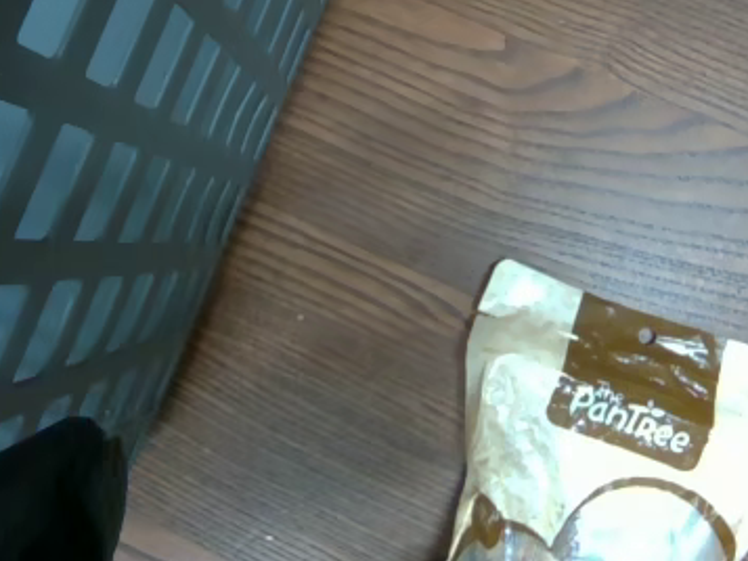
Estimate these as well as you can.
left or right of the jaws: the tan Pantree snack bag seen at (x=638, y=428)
right
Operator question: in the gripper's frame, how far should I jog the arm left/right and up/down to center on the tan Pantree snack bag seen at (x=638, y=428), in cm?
right: 8.7 cm, down: 14.2 cm
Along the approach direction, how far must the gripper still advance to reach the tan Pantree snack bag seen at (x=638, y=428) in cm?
15.7 cm
